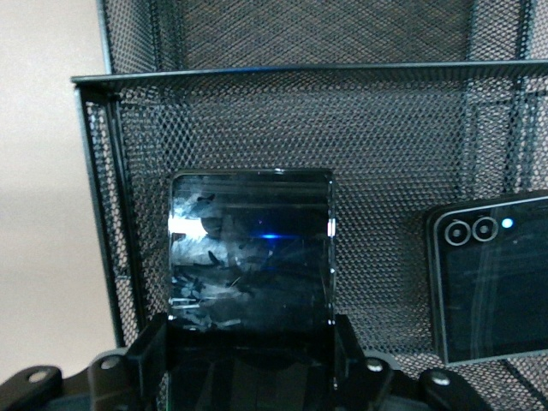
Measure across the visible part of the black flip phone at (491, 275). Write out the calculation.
Real size: about 8.2 cm
Edge pixels: (485, 199), (498, 358)
Size in pixels = sqrt((498 - 485)^2 + (358 - 199)^2) = 160 px
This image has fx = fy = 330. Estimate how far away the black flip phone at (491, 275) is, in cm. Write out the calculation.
Depth = focal length * real size / size in pixels = 330 * 8.2 / 160 = 16.9 cm
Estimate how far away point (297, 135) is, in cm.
28.1
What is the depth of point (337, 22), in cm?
26.6
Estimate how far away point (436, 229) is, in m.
0.158
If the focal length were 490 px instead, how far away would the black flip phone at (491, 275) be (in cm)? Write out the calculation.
Depth = focal length * real size / size in pixels = 490 * 8.2 / 160 = 25.1 cm
